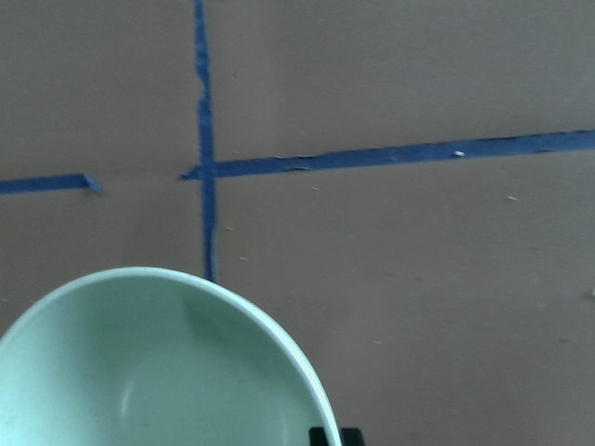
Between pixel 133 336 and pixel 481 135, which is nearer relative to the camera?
pixel 133 336

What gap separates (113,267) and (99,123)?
0.097 metres

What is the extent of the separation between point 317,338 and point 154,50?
0.211m

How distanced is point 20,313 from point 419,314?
26.9cm

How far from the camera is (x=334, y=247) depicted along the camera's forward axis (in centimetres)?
24.8

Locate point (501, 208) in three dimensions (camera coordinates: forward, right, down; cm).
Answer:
(22.7, 10.7, -0.7)

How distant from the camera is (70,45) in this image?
29.8 cm

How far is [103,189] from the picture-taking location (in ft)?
0.942

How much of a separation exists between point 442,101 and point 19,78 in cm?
29.1

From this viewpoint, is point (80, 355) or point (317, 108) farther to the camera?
point (317, 108)

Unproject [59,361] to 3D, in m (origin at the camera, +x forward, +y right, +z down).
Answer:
(0.181, -0.101, 0.059)

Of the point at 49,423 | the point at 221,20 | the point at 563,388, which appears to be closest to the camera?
the point at 49,423

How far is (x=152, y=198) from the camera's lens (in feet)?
0.912

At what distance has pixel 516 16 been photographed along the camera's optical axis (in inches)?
8.96

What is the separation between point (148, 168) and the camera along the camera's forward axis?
28.0 centimetres

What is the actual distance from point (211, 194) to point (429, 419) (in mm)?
180

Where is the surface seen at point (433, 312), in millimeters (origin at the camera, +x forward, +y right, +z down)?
(234, 73, 50)

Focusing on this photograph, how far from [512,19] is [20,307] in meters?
0.359

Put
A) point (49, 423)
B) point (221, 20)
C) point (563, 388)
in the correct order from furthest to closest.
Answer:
point (221, 20), point (563, 388), point (49, 423)

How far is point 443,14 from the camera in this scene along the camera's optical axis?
0.237 m

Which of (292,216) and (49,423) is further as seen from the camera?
(292,216)

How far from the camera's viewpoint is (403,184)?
0.786 feet

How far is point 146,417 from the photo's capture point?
0.627 feet
